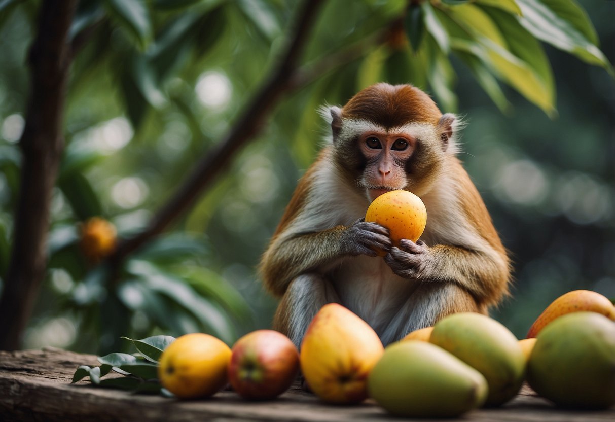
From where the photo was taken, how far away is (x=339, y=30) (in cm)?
762

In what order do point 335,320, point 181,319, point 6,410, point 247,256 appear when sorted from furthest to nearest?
1. point 247,256
2. point 181,319
3. point 6,410
4. point 335,320

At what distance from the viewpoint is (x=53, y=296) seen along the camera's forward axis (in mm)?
16109

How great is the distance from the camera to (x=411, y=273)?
114 inches

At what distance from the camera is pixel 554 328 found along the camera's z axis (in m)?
2.08

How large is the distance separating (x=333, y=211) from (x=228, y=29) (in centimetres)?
292

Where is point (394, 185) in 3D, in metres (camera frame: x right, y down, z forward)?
(0.43, -0.13, 2.94)

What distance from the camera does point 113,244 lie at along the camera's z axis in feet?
19.0

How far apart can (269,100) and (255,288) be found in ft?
38.3

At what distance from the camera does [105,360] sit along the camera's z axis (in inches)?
107

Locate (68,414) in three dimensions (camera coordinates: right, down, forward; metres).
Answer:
(-0.98, 0.84, 2.41)

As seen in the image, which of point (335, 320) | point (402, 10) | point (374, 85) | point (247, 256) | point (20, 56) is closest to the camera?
point (335, 320)

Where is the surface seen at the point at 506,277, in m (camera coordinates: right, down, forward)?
(1.11, 0.37, 3.28)

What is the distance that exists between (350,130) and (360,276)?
87cm

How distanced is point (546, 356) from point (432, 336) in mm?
397

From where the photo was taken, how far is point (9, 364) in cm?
343

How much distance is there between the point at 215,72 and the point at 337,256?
5102 mm

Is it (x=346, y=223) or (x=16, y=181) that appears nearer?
(x=346, y=223)

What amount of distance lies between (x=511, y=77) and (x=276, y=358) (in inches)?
118

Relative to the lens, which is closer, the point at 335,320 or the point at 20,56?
the point at 335,320

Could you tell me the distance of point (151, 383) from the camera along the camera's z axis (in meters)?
2.36

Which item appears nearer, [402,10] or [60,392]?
[60,392]

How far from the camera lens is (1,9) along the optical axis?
352cm
